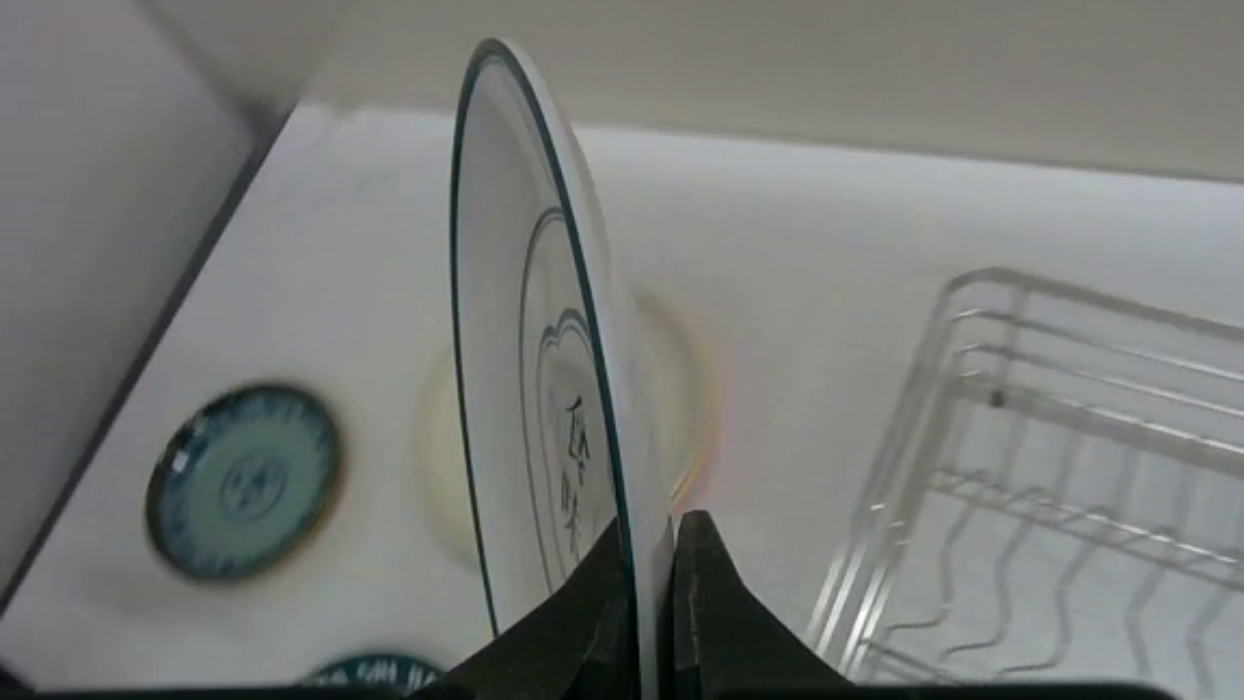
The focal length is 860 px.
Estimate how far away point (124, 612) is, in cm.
59.3
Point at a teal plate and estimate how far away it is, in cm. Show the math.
Location: (242, 487)
Opposite edges: (166, 560), (322, 404)
Span in pixels = √((322 − 166)² + (560 − 404)²) = 221 px
True span ≈ 14.8 cm
Depth = focal length × true span / span in pixels = 860 × 14.8 / 221 = 57.6 cm
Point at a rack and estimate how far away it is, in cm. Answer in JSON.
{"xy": [1119, 489], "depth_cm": 47.6}
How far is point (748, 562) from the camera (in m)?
0.507
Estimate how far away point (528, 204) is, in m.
0.191
